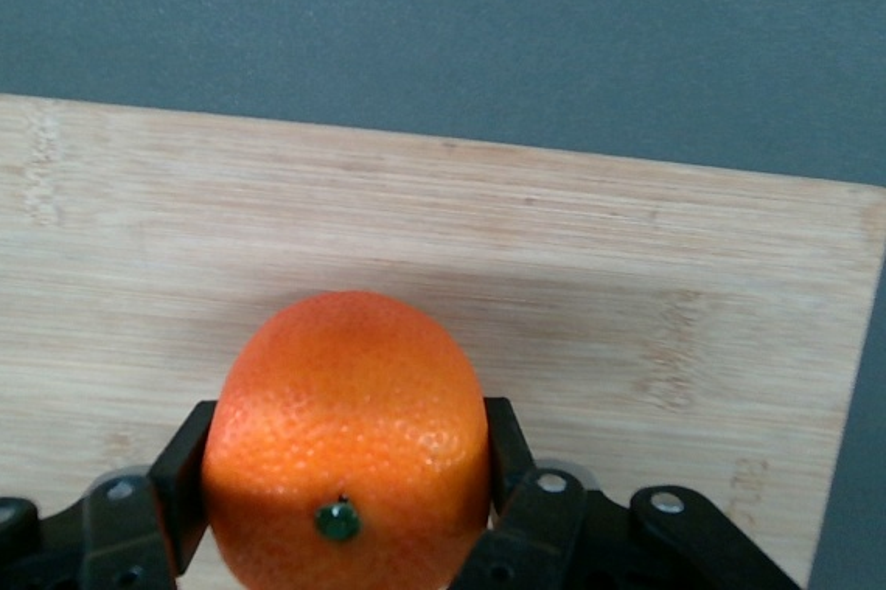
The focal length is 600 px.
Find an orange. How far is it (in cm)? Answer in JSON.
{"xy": [345, 465], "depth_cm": 11.6}
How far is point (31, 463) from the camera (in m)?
0.178
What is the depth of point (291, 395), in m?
0.121
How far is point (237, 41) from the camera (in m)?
0.173
